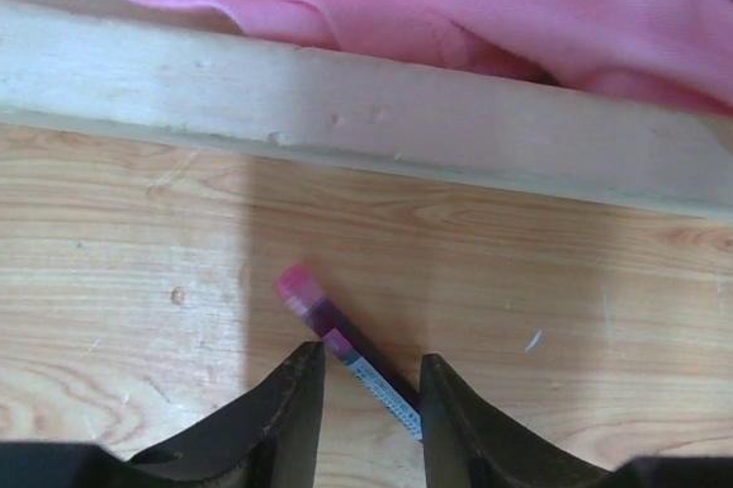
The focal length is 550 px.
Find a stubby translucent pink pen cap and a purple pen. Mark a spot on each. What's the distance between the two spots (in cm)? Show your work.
Stubby translucent pink pen cap: pixel (297, 289), depth ≈ 14.7 cm
Purple pen: pixel (368, 363), depth ≈ 14.9 cm
Difference across the image ≈ 2.8 cm
Depth difference = 14.9 - 14.7 = 0.2 cm
Distance = √(difference across the image² + depth difference²) = √(2.8² + 0.2²) = 2.8 cm
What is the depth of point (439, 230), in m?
0.148
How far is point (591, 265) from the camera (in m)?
0.154
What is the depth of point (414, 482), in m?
0.162
